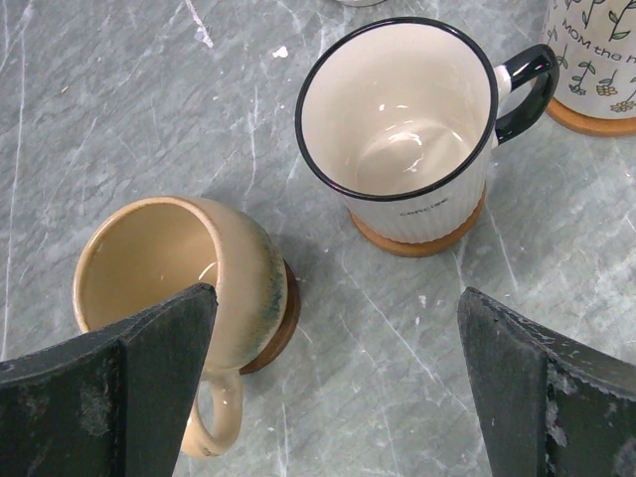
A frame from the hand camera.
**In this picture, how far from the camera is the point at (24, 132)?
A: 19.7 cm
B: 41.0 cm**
B

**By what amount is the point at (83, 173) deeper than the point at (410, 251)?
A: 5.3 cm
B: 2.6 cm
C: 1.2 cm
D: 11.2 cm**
D

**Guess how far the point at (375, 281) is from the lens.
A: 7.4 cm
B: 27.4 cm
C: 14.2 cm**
B

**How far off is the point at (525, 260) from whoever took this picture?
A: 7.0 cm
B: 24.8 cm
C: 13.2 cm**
B

